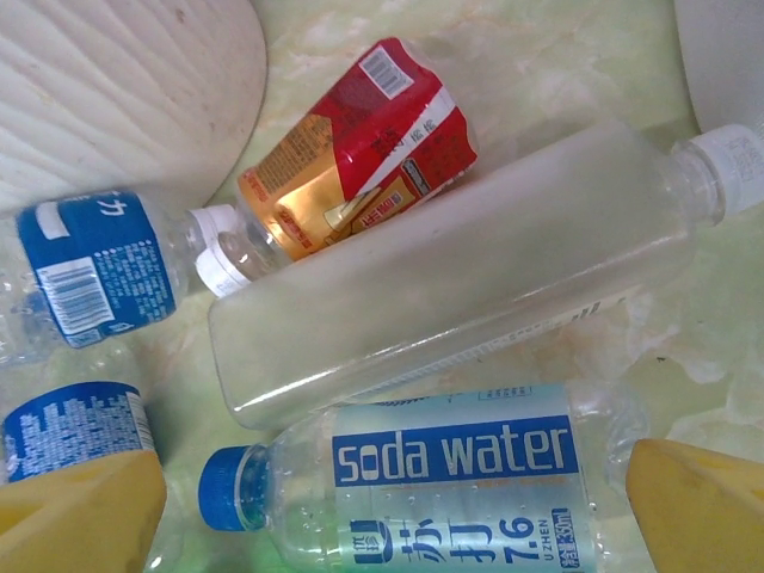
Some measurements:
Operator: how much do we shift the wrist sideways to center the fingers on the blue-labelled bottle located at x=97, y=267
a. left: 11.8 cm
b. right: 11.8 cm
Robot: a.
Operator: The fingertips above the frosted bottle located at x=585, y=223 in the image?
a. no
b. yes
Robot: a.
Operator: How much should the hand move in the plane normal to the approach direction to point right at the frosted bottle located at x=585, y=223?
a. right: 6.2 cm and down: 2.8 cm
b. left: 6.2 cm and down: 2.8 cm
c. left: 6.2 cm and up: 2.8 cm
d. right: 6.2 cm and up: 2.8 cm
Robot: d.
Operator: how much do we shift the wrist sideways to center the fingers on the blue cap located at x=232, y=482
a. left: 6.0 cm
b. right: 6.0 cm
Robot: a.
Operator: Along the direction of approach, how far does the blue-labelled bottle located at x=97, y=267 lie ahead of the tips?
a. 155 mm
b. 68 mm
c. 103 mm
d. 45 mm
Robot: c.
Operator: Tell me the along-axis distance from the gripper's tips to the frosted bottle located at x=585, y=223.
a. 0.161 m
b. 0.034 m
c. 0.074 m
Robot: c.
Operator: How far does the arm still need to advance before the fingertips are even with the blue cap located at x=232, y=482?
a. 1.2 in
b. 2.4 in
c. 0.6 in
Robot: b.
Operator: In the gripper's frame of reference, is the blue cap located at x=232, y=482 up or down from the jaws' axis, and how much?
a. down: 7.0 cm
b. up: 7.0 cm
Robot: a.
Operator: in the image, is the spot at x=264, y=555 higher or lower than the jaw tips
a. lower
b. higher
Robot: a.
